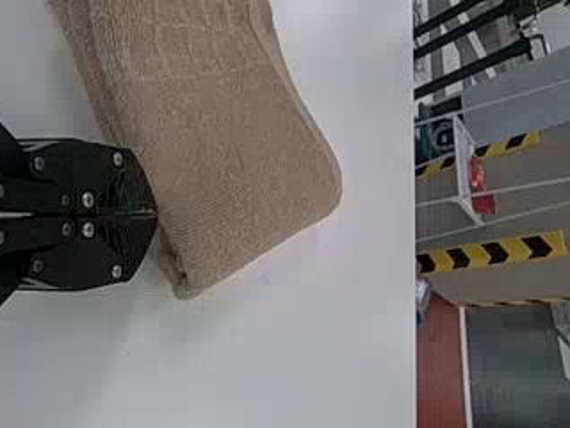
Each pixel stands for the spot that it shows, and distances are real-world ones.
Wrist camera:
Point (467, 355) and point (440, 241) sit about 1.12 m from each other.
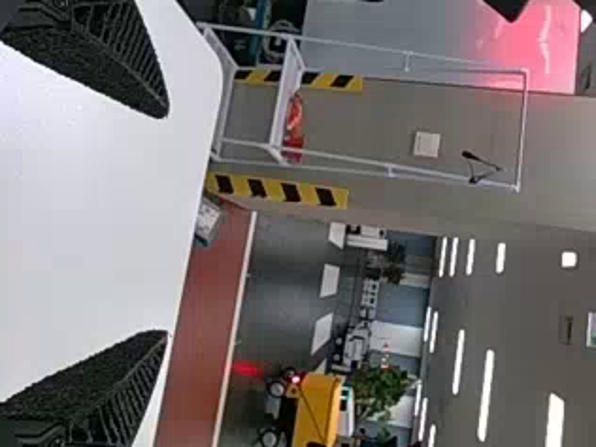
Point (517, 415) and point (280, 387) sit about 2.67 m from each other.
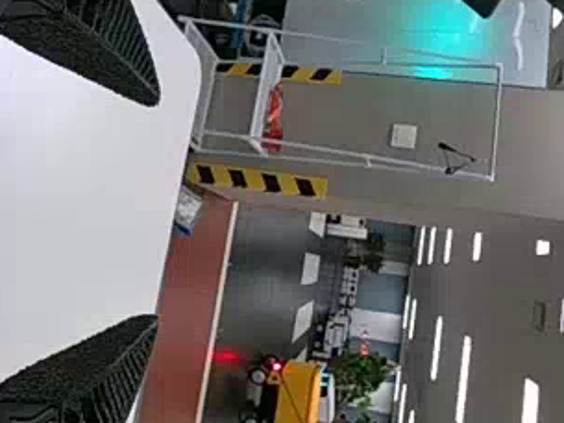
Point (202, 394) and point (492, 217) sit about 2.46 m from each other.
